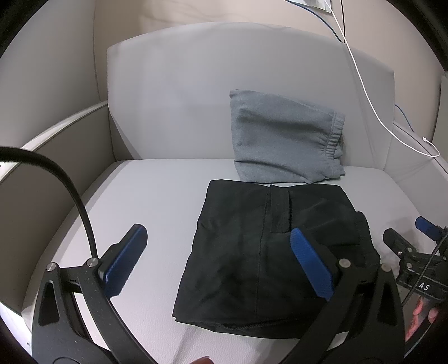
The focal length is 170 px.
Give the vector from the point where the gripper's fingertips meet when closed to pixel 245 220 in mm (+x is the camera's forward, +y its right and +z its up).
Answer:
(105, 32, -21)

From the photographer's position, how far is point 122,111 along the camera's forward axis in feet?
1.321

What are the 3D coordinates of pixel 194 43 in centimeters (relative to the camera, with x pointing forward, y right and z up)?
(32.3, -7.1, 34.3)

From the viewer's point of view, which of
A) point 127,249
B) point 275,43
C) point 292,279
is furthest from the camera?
point 275,43

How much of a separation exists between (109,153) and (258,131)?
0.445 metres

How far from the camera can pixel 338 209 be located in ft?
0.777

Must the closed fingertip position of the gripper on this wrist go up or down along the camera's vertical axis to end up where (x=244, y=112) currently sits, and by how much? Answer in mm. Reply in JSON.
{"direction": "up", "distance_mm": 177}

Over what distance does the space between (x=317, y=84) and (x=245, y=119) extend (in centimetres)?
23.3

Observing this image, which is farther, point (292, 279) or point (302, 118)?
point (302, 118)

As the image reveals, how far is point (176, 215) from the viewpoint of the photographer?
27.2 cm

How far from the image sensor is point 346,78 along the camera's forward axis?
0.321 metres

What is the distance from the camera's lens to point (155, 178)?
14.08 inches

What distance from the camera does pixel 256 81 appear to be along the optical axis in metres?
0.359

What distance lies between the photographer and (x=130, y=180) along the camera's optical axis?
348 mm

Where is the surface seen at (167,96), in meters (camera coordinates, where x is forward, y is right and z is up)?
(0.386, -0.143, 0.215)

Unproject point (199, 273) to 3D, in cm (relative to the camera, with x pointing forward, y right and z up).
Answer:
(17.0, -2.6, -10.3)

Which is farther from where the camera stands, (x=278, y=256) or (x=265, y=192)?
(x=265, y=192)

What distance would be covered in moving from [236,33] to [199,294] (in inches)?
20.08

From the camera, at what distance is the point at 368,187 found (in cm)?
32.6

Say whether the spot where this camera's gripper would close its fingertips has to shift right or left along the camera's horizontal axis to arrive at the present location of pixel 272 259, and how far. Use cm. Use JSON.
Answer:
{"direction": "right", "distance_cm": 5.9}

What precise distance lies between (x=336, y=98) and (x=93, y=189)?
0.664m

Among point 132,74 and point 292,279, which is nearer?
point 292,279

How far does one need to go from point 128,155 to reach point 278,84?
46.4 centimetres

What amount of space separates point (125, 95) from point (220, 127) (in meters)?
0.291

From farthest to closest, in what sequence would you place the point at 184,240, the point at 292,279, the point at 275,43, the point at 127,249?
the point at 275,43 > the point at 184,240 > the point at 292,279 > the point at 127,249

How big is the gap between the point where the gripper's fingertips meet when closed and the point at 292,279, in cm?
11.4

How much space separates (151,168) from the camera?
15.40 inches
